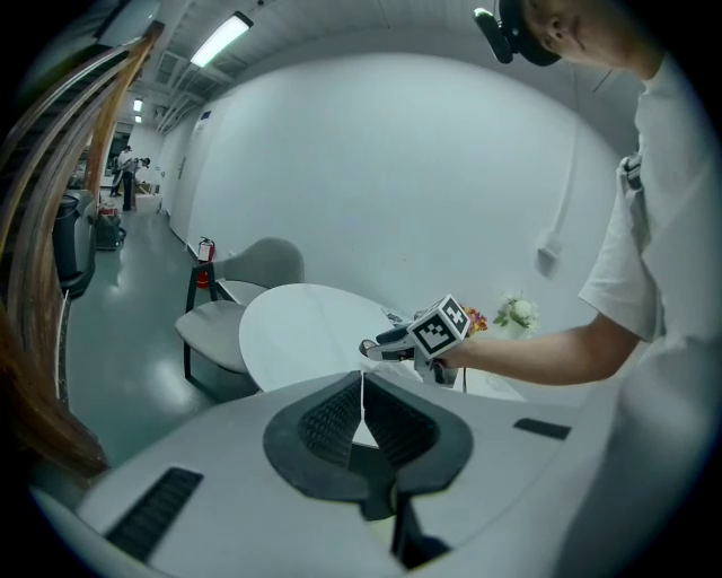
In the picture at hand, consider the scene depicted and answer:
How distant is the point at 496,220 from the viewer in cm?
54.9

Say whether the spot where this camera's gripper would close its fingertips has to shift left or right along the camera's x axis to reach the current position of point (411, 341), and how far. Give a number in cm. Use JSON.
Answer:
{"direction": "right", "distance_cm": 8.6}

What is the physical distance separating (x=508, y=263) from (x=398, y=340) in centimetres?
60.1

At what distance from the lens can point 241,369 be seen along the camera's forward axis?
50.5 cm

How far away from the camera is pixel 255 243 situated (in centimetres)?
77.7

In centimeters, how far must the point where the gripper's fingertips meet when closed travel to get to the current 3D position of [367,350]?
26.3

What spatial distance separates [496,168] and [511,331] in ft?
2.168

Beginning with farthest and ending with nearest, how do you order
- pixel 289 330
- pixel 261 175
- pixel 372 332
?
1. pixel 261 175
2. pixel 372 332
3. pixel 289 330

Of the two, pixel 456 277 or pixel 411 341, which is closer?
pixel 411 341

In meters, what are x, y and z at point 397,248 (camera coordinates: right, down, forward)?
(0.163, -0.169, 0.715)

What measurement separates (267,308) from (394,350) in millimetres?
310

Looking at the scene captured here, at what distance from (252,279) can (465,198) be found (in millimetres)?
1076

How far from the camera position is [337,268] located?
2.729 ft

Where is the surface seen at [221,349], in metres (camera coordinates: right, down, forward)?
(-0.518, 0.231, 0.516)

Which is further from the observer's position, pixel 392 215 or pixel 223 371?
pixel 223 371

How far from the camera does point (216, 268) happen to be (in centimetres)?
66.4

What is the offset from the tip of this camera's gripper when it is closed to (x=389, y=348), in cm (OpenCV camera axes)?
(5.1, 6.5, 21.1)

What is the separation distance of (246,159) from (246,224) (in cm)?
55.4

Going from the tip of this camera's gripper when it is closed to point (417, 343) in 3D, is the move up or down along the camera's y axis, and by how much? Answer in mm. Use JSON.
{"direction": "down", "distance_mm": 38}

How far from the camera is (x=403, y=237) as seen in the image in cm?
69.9

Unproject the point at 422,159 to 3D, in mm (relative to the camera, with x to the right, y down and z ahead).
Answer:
(271, -555, 611)

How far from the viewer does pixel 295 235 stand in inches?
35.42

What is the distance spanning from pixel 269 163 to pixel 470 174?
118.9 cm

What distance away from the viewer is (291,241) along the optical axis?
0.914m

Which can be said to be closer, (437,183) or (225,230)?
(437,183)

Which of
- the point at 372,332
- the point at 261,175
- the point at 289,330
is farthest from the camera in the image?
the point at 261,175

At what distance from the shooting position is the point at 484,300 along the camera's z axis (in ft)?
2.012
